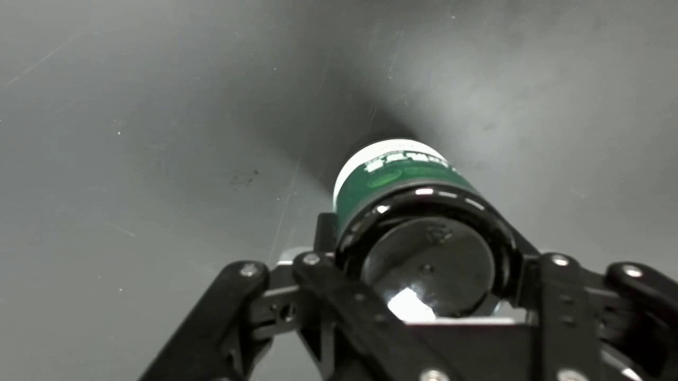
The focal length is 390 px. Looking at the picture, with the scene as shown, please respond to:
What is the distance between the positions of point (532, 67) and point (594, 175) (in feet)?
0.265

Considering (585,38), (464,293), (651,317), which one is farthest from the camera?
(585,38)

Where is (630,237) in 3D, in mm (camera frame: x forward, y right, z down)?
(258, 191, 30)

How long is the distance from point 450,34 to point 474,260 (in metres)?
0.138

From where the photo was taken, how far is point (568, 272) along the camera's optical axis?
0.116 meters

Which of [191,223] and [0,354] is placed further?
[0,354]

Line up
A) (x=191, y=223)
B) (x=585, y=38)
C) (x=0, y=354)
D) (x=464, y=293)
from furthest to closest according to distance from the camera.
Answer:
(x=0, y=354) > (x=191, y=223) > (x=585, y=38) > (x=464, y=293)

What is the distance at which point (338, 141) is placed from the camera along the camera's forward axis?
234 millimetres

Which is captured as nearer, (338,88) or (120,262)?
(338,88)

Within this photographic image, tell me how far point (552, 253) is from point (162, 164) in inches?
8.42

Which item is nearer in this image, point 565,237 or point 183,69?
point 183,69

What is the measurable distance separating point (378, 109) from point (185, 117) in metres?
0.114

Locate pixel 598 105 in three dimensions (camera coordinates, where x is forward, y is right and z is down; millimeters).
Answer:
(228, 150, -51)

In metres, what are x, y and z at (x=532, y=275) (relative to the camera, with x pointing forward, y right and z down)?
(0.128, 0.063, 0.027)

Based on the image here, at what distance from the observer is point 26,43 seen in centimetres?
21.5

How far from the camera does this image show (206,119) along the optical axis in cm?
23.0

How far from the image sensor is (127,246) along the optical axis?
0.258m

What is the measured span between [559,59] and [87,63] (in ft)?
0.870

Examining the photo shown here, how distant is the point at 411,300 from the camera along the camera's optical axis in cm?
13.6

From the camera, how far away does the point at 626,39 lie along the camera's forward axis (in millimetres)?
215

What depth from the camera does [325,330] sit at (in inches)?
3.93

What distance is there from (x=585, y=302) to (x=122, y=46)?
0.797ft

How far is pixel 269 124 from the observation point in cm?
23.1
